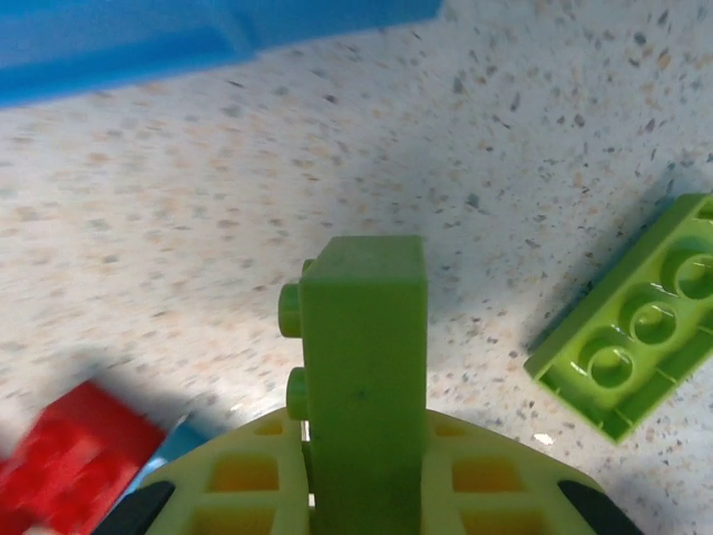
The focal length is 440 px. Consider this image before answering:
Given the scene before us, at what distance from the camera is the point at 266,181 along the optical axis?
12.5 cm

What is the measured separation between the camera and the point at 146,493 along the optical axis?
0.060m

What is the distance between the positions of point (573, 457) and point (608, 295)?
0.185 ft

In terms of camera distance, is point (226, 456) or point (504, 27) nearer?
point (226, 456)

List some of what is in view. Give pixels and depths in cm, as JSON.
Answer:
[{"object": "yellow-green lego", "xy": [362, 336], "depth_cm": 6.9}]

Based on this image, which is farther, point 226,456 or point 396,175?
point 396,175

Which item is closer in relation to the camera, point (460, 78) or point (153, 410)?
point (460, 78)

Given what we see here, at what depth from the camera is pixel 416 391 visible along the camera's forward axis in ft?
0.232

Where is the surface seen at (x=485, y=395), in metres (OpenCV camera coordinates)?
(0.039, 0.038, 0.133)

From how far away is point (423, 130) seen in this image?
12.0 cm

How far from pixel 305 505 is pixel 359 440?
14 mm

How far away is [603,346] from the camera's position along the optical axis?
0.117 m

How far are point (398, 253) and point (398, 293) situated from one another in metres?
0.020

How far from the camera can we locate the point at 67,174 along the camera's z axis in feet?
0.417

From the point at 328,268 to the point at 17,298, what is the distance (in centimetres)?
11.9

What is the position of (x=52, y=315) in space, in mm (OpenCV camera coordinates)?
(-96, 14, 136)

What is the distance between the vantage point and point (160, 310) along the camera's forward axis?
0.133 m

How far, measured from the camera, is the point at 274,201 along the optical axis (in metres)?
0.126
